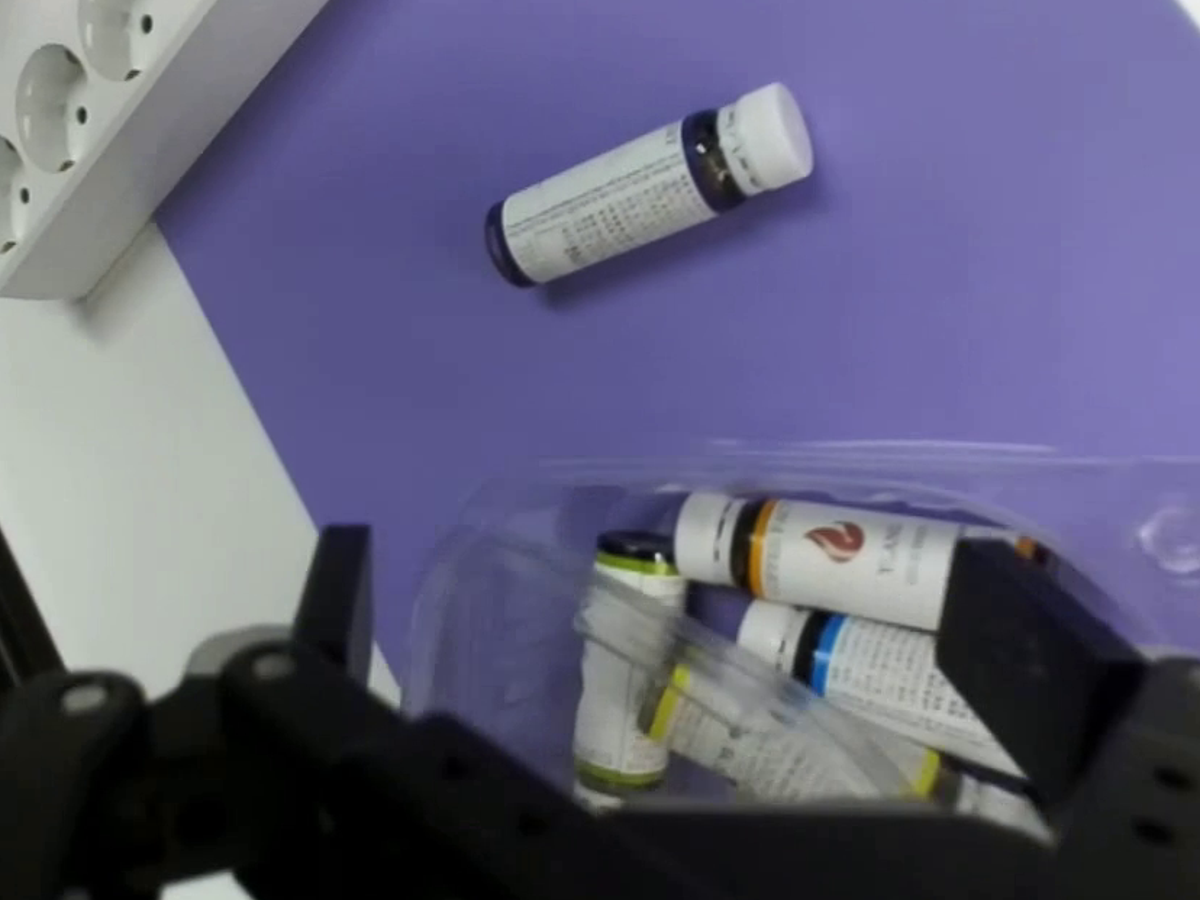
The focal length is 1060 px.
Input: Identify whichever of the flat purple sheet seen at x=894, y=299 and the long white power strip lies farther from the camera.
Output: the long white power strip
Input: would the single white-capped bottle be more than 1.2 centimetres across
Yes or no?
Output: yes
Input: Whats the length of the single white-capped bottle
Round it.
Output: 8 centimetres
